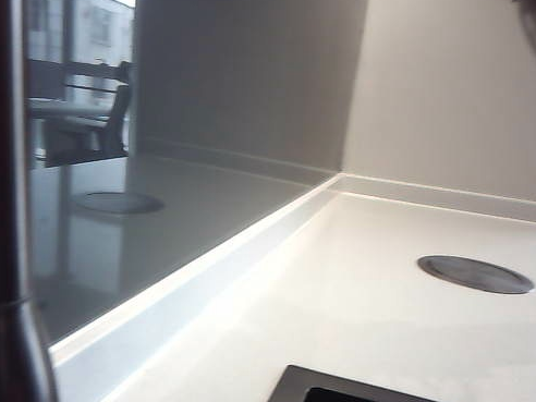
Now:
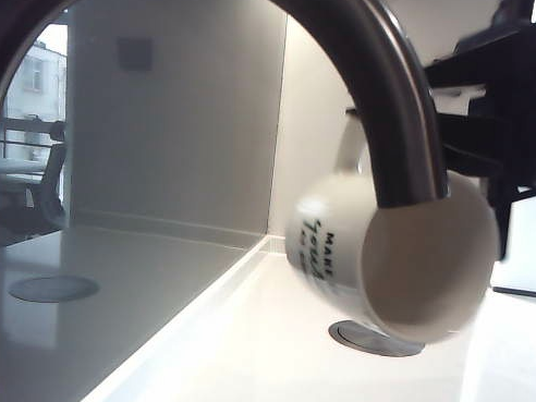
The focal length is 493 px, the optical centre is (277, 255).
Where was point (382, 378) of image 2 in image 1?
[487, 313]
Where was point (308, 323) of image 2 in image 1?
[393, 254]
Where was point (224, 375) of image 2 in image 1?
[302, 293]
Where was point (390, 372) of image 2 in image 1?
[495, 308]
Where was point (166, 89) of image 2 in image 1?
out of view
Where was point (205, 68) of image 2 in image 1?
out of view
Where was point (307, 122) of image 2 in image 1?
[396, 43]
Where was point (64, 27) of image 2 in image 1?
out of view
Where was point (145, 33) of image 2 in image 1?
out of view
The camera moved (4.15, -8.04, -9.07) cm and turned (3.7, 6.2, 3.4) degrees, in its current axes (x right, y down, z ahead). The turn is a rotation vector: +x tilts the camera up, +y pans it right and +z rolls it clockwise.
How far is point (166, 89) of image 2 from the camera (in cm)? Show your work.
In image 1: out of view, so can't triangulate
Depth ≈ 60.1 cm
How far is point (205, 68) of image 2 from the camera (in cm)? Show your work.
In image 1: out of view, so can't triangulate
Depth ≈ 72.8 cm
